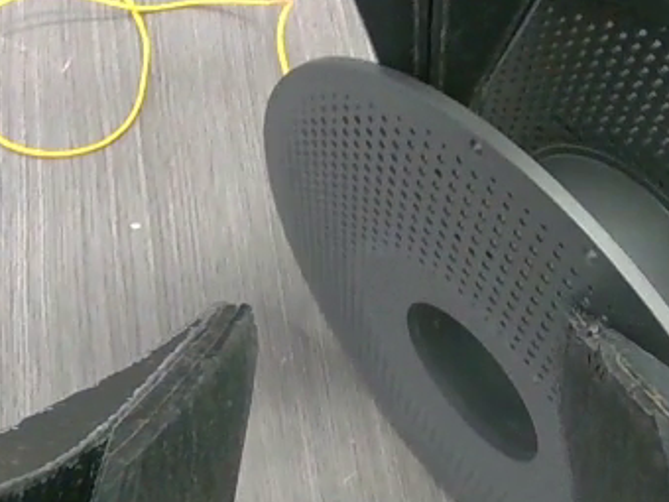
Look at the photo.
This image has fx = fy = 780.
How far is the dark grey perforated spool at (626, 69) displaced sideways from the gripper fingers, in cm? It comes to 6.3 centimeters right.
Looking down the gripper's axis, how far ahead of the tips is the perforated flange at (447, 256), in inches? Approximately 1.1 inches.
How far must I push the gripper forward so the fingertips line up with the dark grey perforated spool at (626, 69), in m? Something like 0.094 meters.
